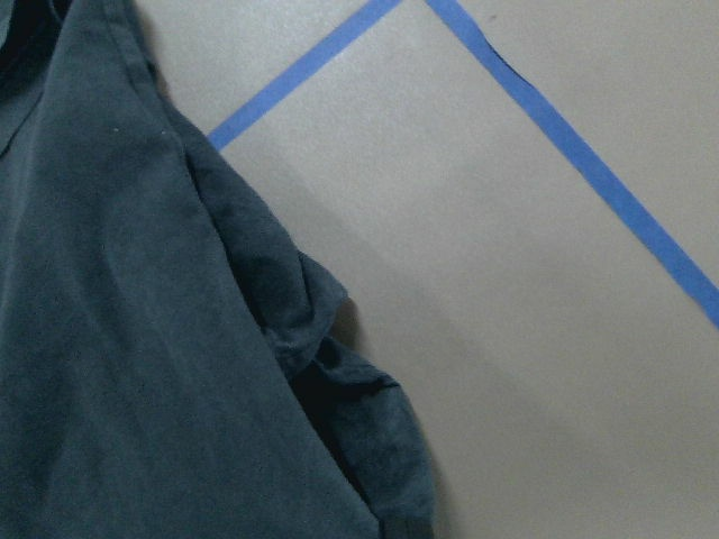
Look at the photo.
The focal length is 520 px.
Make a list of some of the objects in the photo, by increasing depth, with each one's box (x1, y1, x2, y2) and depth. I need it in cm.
dark blue cloth: [0, 0, 434, 539], 20.1 cm
blue tape: [426, 0, 719, 329], 20.4 cm
blue tape: [208, 0, 401, 149], 23.1 cm

